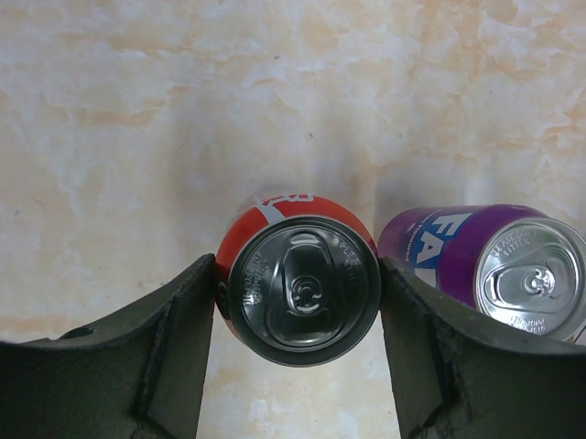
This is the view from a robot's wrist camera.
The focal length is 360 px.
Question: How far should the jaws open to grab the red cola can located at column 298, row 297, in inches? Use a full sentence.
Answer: To fit around the red cola can located at column 298, row 297, the fingers should spread 2.3 inches.

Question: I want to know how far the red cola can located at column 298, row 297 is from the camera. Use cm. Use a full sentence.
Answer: The red cola can located at column 298, row 297 lies at roughly 12.5 centimeters from the camera.

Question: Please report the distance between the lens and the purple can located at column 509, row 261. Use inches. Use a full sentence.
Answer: The purple can located at column 509, row 261 is at a depth of 5.6 inches.

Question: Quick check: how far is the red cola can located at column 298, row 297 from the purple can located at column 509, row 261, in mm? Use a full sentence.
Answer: Taking depth into account, the red cola can located at column 298, row 297 and the purple can located at column 509, row 261 are 88 millimeters apart.

